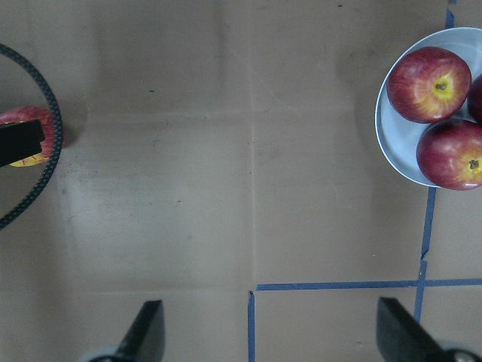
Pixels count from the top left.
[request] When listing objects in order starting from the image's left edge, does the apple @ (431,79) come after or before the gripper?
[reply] after
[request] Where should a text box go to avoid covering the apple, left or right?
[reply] left
